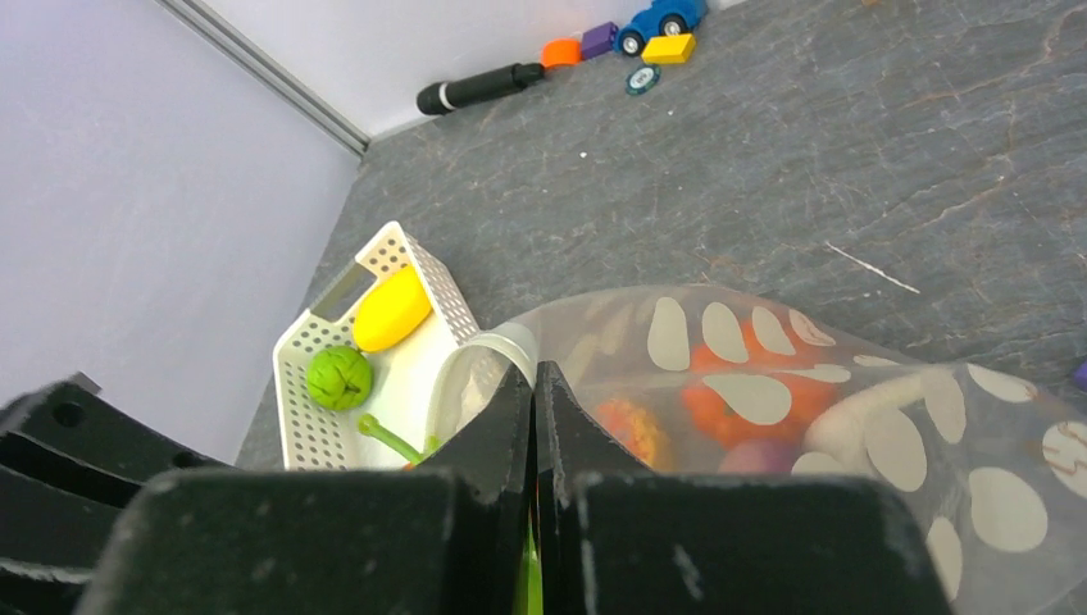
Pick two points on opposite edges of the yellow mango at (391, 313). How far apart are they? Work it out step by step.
Physical span ~ 6.1 cm
Opposite edges: (373, 290), (407, 335)
Span in pixels = sqrt((407 - 373)**2 + (335 - 290)**2) = 56 px
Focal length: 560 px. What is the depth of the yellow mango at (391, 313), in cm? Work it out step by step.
Depth = focal length * physical span / span in pixels = 560 * 6.1 / 56 = 61.0 cm
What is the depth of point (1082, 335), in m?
0.282
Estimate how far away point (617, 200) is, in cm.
52.2
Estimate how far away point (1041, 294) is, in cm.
30.0
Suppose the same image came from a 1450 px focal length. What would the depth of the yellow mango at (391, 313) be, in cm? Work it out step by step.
Depth = focal length * physical span / span in pixels = 1450 * 6.1 / 56 = 157.9 cm
